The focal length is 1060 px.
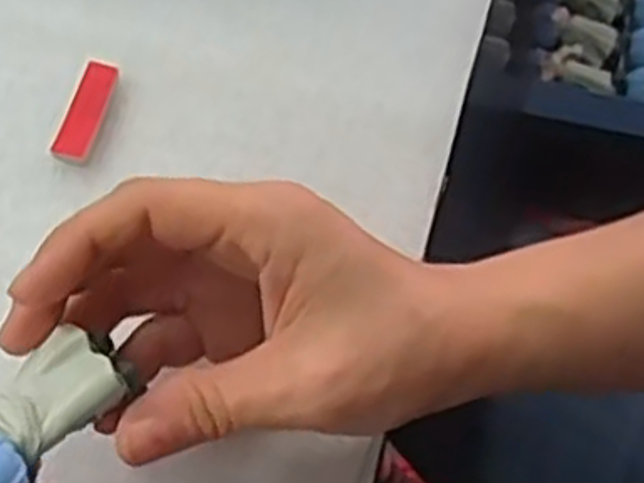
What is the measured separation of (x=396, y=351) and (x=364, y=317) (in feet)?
0.039

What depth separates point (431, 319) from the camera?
286 mm

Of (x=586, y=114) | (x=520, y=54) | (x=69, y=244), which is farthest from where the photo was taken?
(x=520, y=54)

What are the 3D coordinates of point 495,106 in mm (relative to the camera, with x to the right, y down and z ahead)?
(88, -69, 556)

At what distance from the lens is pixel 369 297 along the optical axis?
28.1cm

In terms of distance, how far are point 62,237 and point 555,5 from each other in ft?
1.665

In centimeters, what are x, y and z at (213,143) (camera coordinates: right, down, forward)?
(-3.7, -3.4, 36.3)

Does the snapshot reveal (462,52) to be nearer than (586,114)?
Yes

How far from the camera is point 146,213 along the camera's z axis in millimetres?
269

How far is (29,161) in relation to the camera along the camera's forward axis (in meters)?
0.355

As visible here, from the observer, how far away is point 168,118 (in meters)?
0.365

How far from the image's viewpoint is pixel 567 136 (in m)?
0.566

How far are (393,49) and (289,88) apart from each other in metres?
0.039

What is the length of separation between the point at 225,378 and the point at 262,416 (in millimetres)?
14

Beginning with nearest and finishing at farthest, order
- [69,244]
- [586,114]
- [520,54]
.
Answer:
[69,244] < [586,114] < [520,54]

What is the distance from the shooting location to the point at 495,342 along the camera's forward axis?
11.67 inches

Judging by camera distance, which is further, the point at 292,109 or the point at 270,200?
the point at 292,109

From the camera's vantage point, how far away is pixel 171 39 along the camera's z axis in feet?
1.231

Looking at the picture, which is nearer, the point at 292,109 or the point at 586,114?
the point at 292,109

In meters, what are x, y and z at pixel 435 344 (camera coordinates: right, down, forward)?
(0.029, 0.027, 0.284)

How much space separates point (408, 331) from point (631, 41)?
0.474m

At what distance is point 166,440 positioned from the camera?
10.79 inches

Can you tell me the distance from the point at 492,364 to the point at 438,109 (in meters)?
0.105
